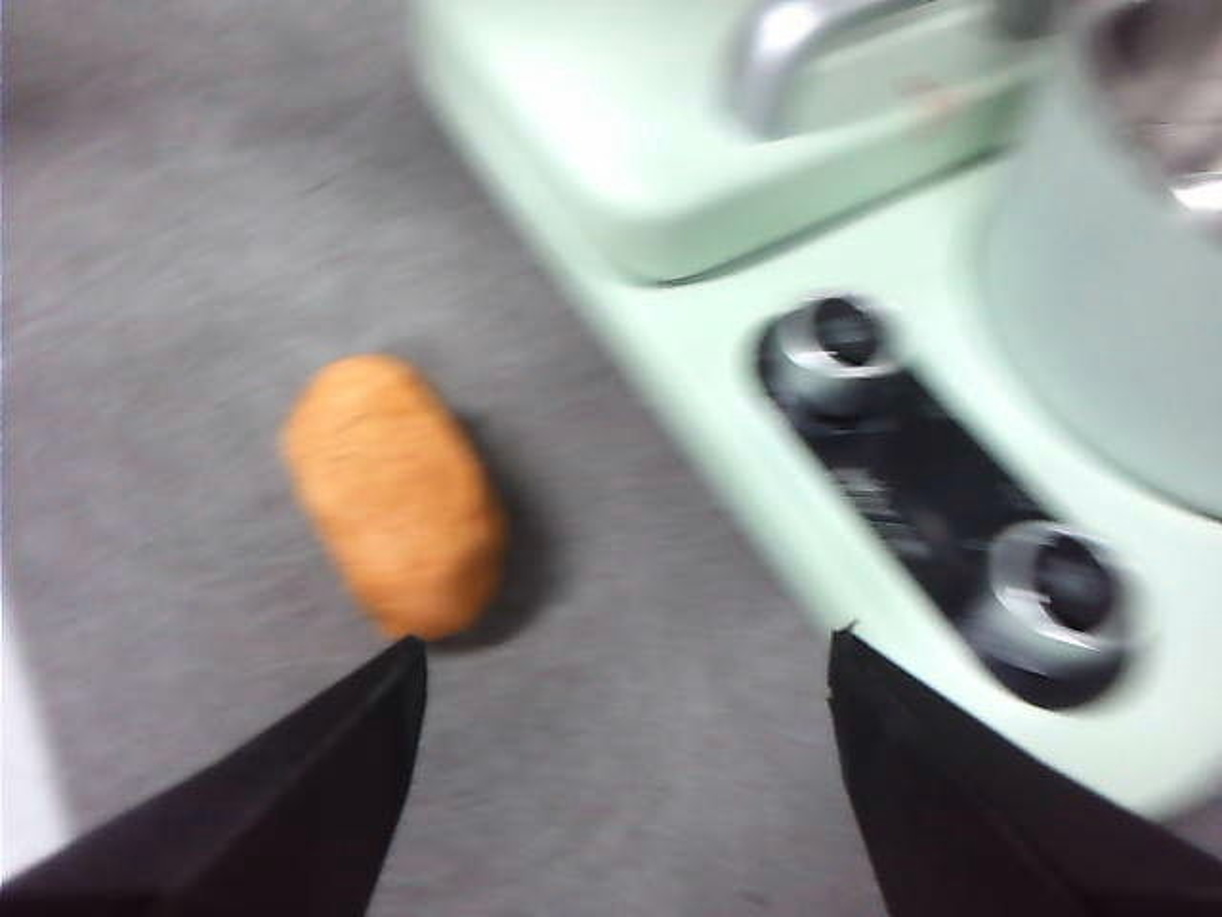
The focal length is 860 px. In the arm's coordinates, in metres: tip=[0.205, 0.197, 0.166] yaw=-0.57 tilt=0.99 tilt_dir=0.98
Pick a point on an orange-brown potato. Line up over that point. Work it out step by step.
Orange-brown potato: pixel (394, 491)
Going straight down, the gripper lands at: (611, 864)
Offset right in the image ≈ -0.065 m
Offset up in the image ≈ 0.088 m
Image right, in the arm's axes = (cos(yaw), sin(yaw)) = (cos(-0.57), sin(-0.57)) = (0.842, -0.540)
Image up, in the arm's axes = (-sin(yaw), cos(yaw)) = (0.540, 0.842)
Move = offset right × image right + offset up × image up = -0.065 × (0.842, -0.540) + 0.088 × (0.540, 0.842) = (-0.007, 0.109) m
Goal = tip + move = (0.205, 0.197) + (-0.007, 0.109) = (0.198, 0.306) m
Length of the move = √((-0.007)² + 0.109²) = 0.109 m
Lined up before the move (within 0.02 m)? 0.109 ≥ 0.02, so no
